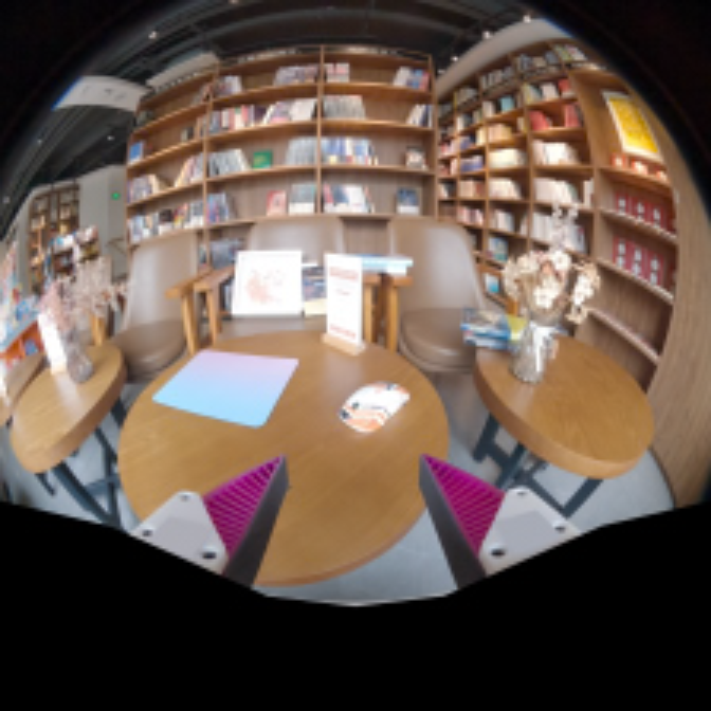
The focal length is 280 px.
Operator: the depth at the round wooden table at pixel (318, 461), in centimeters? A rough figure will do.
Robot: 35
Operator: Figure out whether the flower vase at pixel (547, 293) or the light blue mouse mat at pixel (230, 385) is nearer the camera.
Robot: flower vase
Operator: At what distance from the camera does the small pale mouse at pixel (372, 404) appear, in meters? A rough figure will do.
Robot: 0.42
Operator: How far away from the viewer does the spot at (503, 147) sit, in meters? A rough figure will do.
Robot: 2.00
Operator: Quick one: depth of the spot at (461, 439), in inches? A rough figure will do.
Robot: 42
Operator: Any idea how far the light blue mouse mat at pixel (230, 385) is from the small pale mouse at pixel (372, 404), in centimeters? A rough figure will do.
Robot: 28
